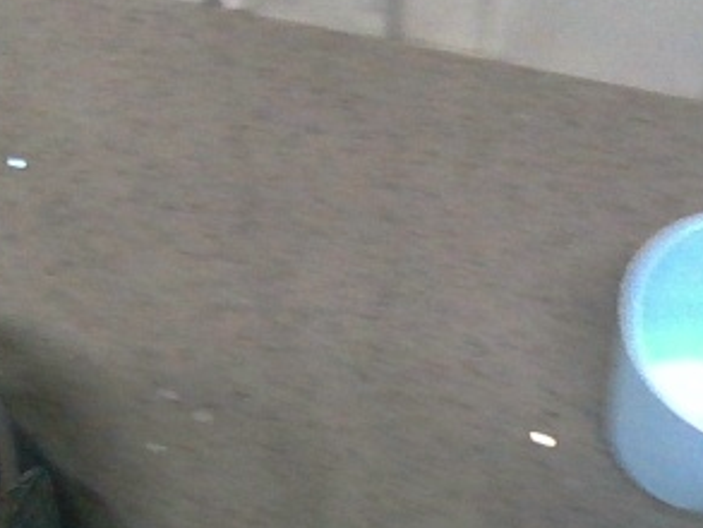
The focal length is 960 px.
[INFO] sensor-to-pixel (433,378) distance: 34.8 centimetres
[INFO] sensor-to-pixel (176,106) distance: 42.2 centimetres
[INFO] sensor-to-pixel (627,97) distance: 41.1 centimetres
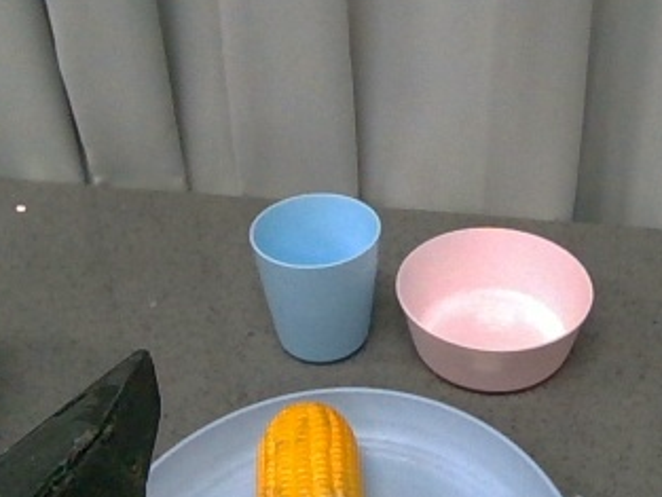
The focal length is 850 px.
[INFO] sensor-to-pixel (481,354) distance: 47.0 centimetres
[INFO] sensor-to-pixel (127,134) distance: 68.4 centimetres
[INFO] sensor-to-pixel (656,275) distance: 58.2 centimetres
